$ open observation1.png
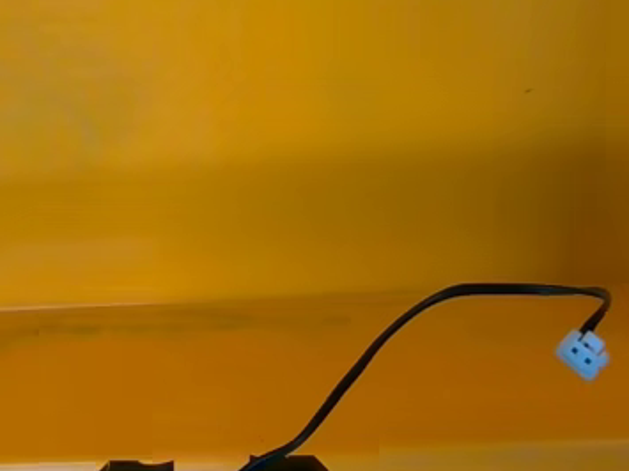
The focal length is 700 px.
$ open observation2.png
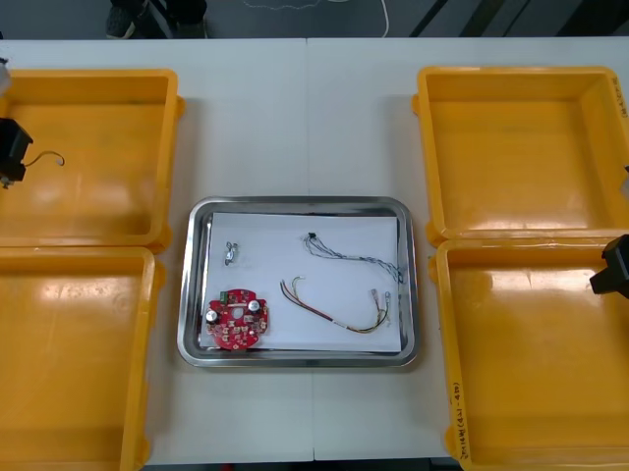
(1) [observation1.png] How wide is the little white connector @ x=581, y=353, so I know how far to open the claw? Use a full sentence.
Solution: In reality, the little white connector @ x=581, y=353 is 0.6 inches wide.
